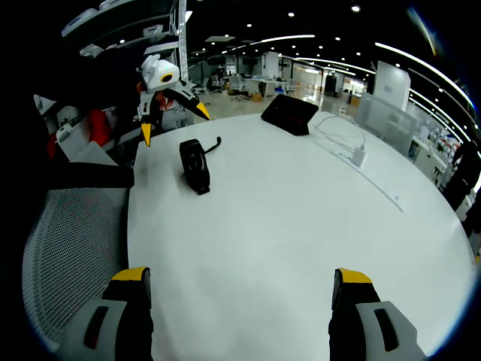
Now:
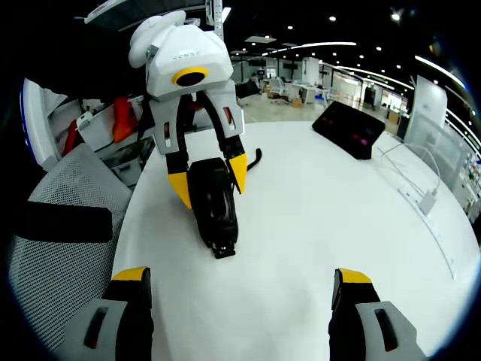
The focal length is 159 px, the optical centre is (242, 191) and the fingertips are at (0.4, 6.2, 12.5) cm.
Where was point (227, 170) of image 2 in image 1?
[201, 145]
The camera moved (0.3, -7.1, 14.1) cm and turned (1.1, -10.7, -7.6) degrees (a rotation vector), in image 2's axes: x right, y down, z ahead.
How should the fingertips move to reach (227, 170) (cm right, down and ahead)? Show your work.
Same point in image 1: (201, 145)
Lens distortion: too large to triangulate
Depth ≈ 17.0 cm
Right of the camera = (x - centre x) × depth / focal length = (227 - 242) × 17.0 / 159 = -1.6 cm
Down from the camera = (y - centre y) × depth / focal length = (170 - 191) × 17.0 / 159 = -2.2 cm
Offset = (right, down, depth) - fingertips = (-1.6, -2.2, 17.0) - (0.4, 6.2, 12.5) = (-2.0, -8.4, 4.5) cm
Between the fingers? no
